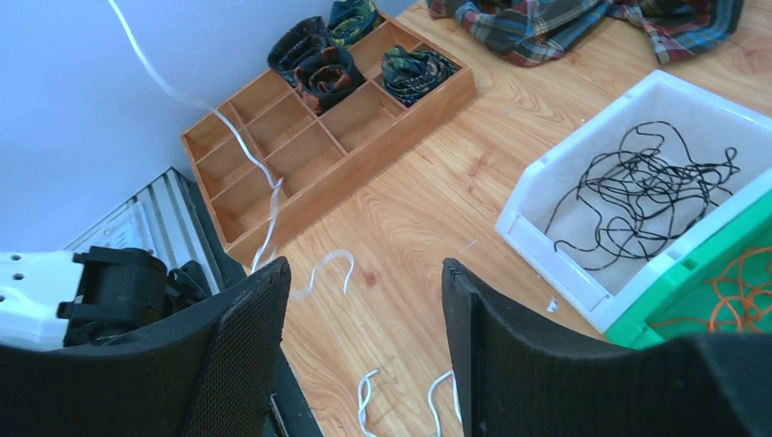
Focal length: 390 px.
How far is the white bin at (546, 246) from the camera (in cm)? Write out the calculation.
Physical size ≈ 12.3 cm
Edges: (588, 121), (695, 247)
Apparent size = √((695 - 588)² + (247 - 121)²) = 165 px
Depth = focal length · physical size / apparent size = 390 · 12.3 / 165 = 29.1 cm
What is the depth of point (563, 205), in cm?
36.7
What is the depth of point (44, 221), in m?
0.580
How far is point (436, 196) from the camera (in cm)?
42.9
